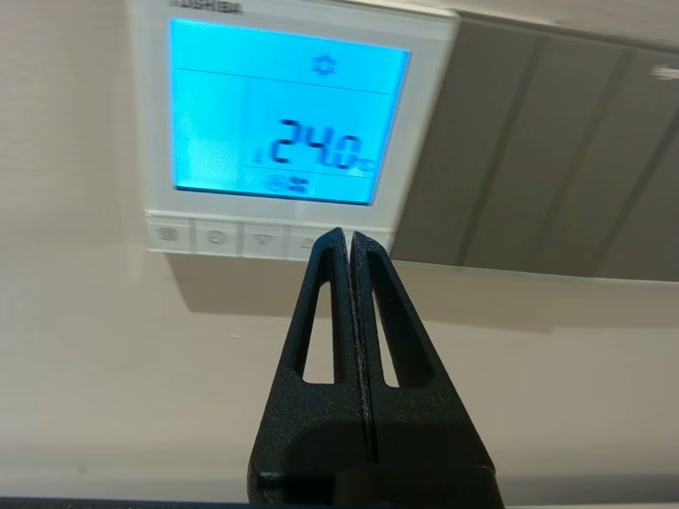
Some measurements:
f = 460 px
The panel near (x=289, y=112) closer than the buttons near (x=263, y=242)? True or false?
true

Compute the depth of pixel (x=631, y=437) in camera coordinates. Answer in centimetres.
30.1 centimetres or so.

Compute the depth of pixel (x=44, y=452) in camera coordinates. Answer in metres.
Maybe 0.235 metres.

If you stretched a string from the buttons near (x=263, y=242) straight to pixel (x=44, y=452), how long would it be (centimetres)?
About 18.9 centimetres.

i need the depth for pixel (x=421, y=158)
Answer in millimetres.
I'd say 151 millimetres.

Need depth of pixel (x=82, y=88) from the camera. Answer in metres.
Approximately 0.133 metres.

